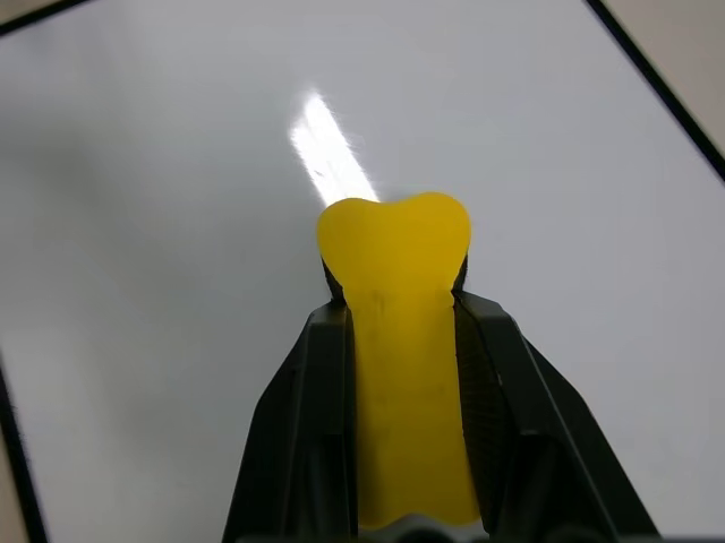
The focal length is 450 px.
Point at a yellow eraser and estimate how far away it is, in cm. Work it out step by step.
Pixel: (397, 341)
Edge pixels: (393, 203), (404, 516)
Size in pixels = sqrt((404 - 393)^2 + (516 - 203)^2) = 313 px
Physical size: about 6.1 cm
Distance = focal length * physical size / size in pixels = 450 * 6.1 / 313 = 8.8 cm
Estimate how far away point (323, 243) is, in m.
0.095
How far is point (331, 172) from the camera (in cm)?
12.8
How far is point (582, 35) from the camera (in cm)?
13.7
